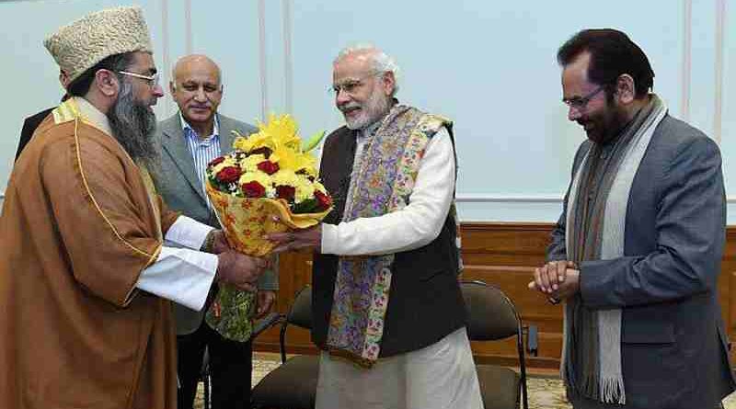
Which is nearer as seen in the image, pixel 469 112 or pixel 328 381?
pixel 328 381

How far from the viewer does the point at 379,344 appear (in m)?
2.42

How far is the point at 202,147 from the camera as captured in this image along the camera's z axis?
3408mm

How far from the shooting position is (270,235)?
2357 millimetres

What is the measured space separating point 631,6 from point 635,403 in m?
3.14

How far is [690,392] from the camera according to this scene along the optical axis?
6.66ft

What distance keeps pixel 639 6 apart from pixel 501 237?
1622 mm

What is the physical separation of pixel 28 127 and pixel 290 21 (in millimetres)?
2045

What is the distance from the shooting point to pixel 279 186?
86.1 inches

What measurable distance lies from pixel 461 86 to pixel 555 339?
1.71 metres

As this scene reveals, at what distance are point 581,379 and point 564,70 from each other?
0.89 meters

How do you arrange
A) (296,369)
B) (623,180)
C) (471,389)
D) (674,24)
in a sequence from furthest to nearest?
(674,24) > (296,369) > (471,389) > (623,180)

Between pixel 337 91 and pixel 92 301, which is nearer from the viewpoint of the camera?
pixel 92 301

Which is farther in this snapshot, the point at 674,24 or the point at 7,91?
the point at 7,91

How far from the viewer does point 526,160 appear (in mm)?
4855

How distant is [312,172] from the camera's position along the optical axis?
230 centimetres

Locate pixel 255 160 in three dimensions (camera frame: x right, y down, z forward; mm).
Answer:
(-332, -130, 2238)

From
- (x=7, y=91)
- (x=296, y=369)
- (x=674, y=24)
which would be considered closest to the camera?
(x=296, y=369)

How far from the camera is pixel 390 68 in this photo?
8.45 ft

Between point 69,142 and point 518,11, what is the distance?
3303mm

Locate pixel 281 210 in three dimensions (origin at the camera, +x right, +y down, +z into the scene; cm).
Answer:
(-25, 2, 221)

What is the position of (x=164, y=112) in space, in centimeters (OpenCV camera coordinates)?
(-143, -65, 536)

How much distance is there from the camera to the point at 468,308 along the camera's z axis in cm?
341
